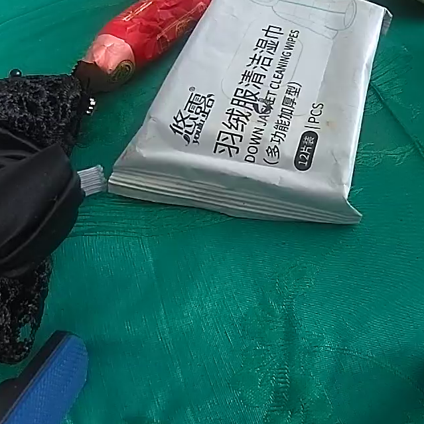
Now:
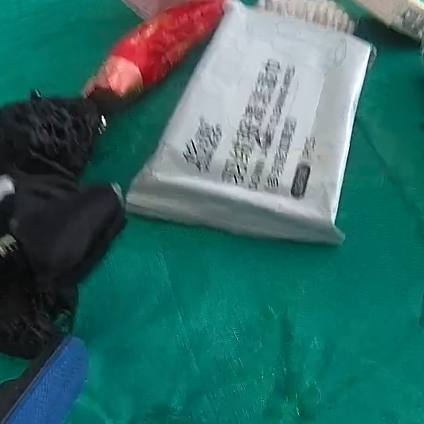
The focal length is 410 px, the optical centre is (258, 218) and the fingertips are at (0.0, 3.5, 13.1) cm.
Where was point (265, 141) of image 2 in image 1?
[264, 108]
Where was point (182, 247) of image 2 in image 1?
[170, 232]
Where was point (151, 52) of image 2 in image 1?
[145, 29]
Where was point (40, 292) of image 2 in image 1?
out of view
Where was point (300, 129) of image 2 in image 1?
[305, 95]
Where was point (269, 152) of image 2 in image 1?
[269, 120]
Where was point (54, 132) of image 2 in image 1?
[26, 107]
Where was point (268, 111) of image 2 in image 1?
[268, 77]
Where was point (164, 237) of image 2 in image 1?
[151, 222]
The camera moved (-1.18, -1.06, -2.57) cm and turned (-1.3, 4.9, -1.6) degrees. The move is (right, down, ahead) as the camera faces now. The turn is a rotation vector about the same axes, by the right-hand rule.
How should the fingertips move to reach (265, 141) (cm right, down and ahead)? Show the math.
Same point in image 1: (264, 108)
Lens distortion: small
With the camera's turn undone = (264, 108) rotated by (1.3, -4.9, 1.6) degrees = (232, 97)
Disparity in y = 97 − 141 = -44 px
Pixels from centre = 97 − 218 = -121 px
Depth = (focal length × move down − pixels from centre × move ahead) / disparity = (410 × (-1.06) − (-121) × (-2.57)) / (-44) = (-434.6 − 310.97) / (-44) = -745.57 / (-44) = 16.9 cm
Right of the camera = (x − centre x) × depth / focal length = (265 − 258) × 16.9 / 410 = 0.3 cm
Down from the camera = (y − centre y) × depth / focal length = (141 − 218) × 16.9 / 410 = -3.2 cm
Offset = (right, down, depth) − fingertips = (0.3, -3.2, 16.9) − (0.0, 3.5, 13.1) = (0.3, -6.7, 3.8) cm
Would the fingertips close on that exact spot? no
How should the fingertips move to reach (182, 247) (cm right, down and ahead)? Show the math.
Same point in image 1: (170, 232)
Lens distortion: small
With the camera's turn undone = (170, 232) rotated by (1.3, -4.9, 1.6) degrees = (132, 220)
Disparity in x = 132 − 182 = -50 px
Pixels from centre = 132 − 258 = -126 px
Depth = (focal length × move right − pixels from centre × move ahead) / disparity = (410 × (-1.18) − (-126) × (-2.57)) / (-50) = (-483.8 − 323.82) / (-50) = -807.62 / (-50) = 16.2 cm
Right of the camera = (x − centre x) × depth / focal length = (182 − 258) × 16.2 / 410 = -3.0 cm
Down from the camera = (y − centre y) × depth / focal length = (247 − 218) × 16.2 / 410 = 1.1 cm
Offset = (right, down, depth) − fingertips = (-3.0, 1.1, 16.2) − (0.0, 3.5, 13.1) = (-3.0, -2.4, 3.1) cm
Would the fingertips close on that exact spot? no
